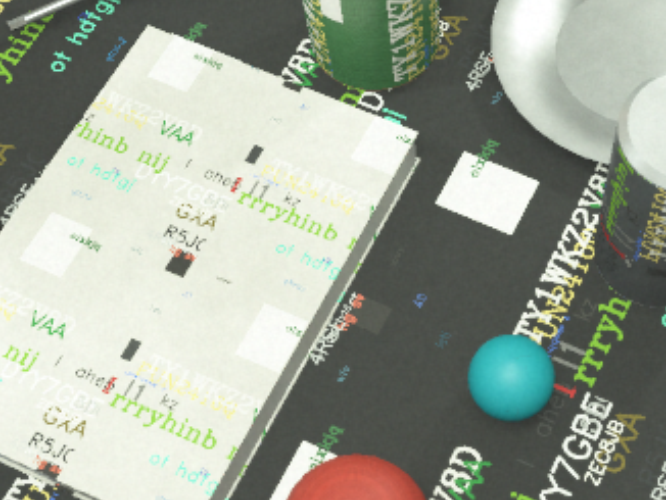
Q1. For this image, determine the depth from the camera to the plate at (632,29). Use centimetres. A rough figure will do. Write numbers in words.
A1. sixty-nine centimetres

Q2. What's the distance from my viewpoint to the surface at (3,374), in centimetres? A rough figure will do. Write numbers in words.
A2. sixty centimetres

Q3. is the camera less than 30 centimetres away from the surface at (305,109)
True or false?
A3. false

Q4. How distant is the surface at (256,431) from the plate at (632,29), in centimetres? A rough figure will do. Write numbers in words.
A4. thirty-two centimetres

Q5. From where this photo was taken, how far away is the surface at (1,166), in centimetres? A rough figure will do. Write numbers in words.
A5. sixty-nine centimetres

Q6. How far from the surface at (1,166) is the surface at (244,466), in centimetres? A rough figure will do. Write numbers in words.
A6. twenty-two centimetres

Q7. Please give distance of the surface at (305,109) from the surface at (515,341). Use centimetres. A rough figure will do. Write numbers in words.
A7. eighteen centimetres

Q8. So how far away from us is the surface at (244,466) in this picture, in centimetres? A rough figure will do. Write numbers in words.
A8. fifty-nine centimetres

